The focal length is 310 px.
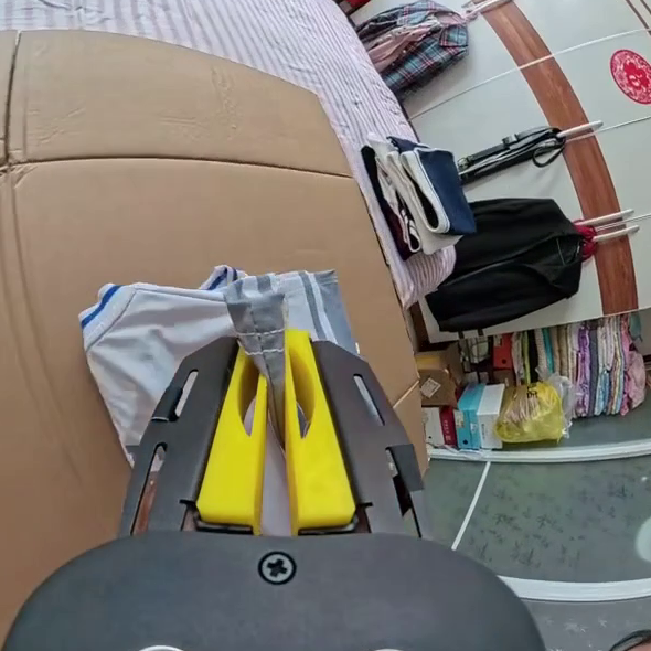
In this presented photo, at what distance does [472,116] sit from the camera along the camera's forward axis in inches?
60.62

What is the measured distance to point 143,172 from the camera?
31.8cm

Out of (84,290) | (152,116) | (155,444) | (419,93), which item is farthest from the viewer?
(419,93)

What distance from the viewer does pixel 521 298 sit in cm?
158.9

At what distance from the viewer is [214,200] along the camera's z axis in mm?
396

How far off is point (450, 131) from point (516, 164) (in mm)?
449

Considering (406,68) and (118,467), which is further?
(406,68)

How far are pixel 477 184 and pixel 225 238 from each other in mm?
1824

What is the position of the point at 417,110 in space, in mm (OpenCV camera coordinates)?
(648, -1354, 1703)

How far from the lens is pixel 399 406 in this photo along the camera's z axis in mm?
663

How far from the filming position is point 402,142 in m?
0.757

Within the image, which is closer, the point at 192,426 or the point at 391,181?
the point at 192,426

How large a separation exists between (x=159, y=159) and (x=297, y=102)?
42.9 cm

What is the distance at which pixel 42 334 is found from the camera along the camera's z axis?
210 mm

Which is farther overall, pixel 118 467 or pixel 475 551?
pixel 475 551

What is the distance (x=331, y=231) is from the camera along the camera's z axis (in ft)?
1.925

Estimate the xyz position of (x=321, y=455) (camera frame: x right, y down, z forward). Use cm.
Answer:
(0.0, 3.2, 7.5)

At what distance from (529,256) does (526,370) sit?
78.7 centimetres

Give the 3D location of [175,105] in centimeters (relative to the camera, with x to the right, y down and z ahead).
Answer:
(-21.2, -33.9, 36.4)

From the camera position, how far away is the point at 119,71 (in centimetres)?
29.3

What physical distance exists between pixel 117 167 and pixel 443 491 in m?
2.064

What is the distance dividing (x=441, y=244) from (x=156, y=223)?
72.2 centimetres

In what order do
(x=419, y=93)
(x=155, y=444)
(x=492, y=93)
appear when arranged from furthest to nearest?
(x=419, y=93) > (x=492, y=93) > (x=155, y=444)
